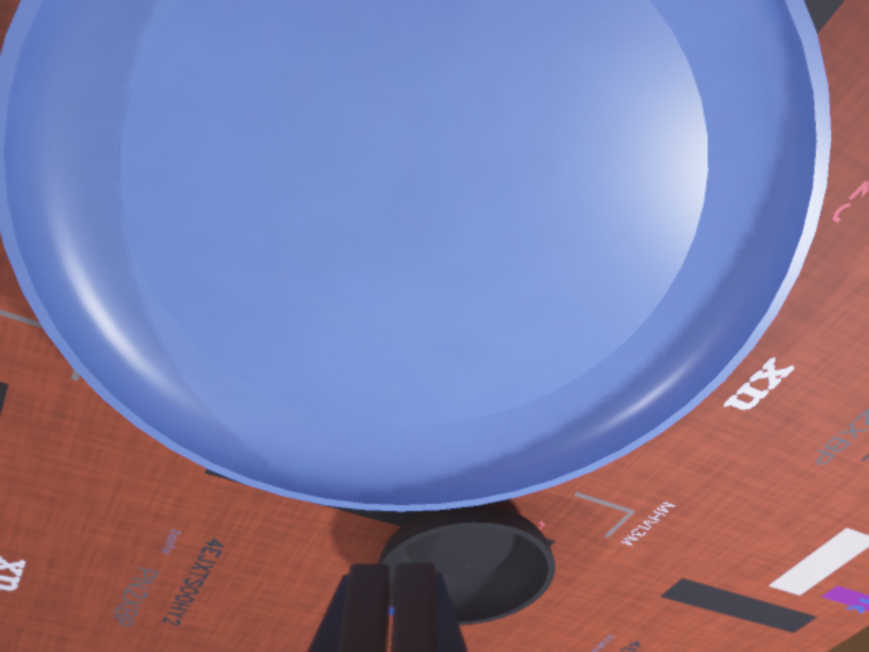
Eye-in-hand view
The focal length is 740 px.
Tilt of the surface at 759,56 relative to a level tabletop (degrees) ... 36 deg
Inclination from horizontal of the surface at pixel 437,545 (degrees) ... 0 deg
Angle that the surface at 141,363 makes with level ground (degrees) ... 36 deg
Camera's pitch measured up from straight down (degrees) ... 39 deg
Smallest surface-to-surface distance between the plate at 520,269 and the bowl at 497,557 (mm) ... 14 millimeters
